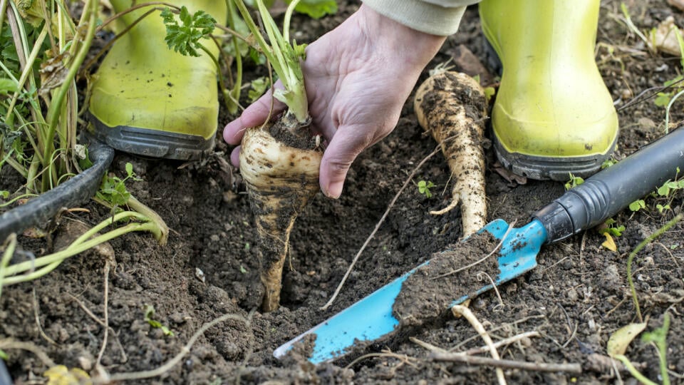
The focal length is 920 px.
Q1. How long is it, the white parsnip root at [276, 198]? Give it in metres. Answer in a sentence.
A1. Measured along its longest side, the white parsnip root at [276, 198] is about 0.170m.

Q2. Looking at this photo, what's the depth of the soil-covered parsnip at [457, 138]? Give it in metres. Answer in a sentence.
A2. From the viewpoint of this photo, the soil-covered parsnip at [457, 138] is 0.935m away.

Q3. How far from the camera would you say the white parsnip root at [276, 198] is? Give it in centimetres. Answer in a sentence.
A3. Along the camera's viewing axis, the white parsnip root at [276, 198] is 87.1cm out.

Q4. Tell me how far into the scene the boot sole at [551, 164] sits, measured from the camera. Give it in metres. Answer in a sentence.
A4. Measured from the camera, the boot sole at [551, 164] is 0.899m away.

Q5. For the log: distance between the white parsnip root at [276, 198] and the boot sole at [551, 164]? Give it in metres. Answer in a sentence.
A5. The Euclidean distance from the white parsnip root at [276, 198] to the boot sole at [551, 164] measures 0.270m.

